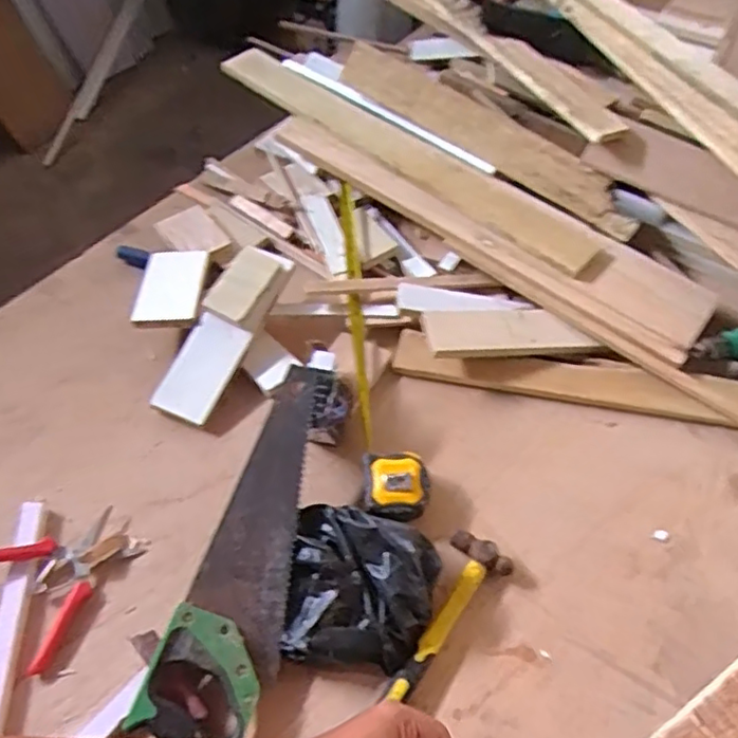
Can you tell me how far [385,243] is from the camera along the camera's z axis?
1.100m

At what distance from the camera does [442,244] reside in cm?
104.8

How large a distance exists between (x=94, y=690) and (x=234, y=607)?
0.537ft

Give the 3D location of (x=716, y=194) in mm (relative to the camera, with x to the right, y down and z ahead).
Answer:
(529, -267, 1016)

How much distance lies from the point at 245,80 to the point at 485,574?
3.010 feet

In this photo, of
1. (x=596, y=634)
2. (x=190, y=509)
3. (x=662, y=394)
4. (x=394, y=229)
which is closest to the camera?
(x=596, y=634)

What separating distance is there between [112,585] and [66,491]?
152 mm

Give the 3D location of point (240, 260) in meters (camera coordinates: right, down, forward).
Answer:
(-0.188, -0.159, 0.977)

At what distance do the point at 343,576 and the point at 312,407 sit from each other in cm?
20.1

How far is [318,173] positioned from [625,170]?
50.4 centimetres

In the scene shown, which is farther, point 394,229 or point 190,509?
point 394,229

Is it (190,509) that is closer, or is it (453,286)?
(190,509)

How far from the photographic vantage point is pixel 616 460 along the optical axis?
86.0cm

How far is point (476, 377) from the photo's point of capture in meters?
0.924

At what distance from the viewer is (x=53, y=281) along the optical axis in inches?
40.47

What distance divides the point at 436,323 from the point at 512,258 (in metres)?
0.172

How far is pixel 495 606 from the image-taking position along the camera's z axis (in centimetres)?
73.9

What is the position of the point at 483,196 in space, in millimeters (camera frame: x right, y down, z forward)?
(182, -274, 1058)

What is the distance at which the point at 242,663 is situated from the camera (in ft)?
2.172

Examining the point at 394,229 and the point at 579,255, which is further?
the point at 394,229

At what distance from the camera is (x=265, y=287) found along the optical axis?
941 millimetres

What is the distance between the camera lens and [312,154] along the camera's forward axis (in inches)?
45.09

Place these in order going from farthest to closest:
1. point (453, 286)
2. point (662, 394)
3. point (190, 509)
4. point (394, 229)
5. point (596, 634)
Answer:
1. point (394, 229)
2. point (453, 286)
3. point (662, 394)
4. point (190, 509)
5. point (596, 634)
